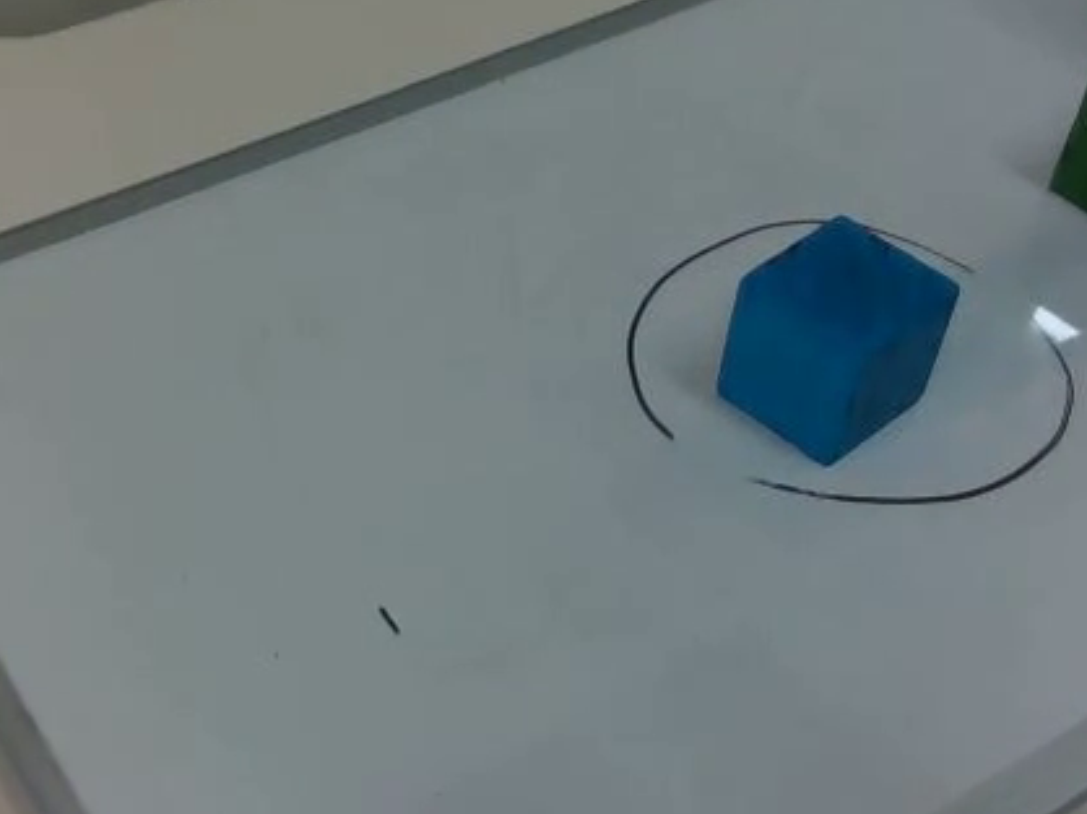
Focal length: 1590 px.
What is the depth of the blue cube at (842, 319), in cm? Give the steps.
True span ≈ 6.9 cm
Endpoints: (774, 433), (888, 243)
Apparent span = √((888 − 774)² + (433 − 243)²) = 222 px
Distance from the camera = focal length × true span / apparent span = 1590 × 6.9 / 222 = 49.4 cm
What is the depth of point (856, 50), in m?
0.678
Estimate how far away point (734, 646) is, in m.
0.476
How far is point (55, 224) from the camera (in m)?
0.607
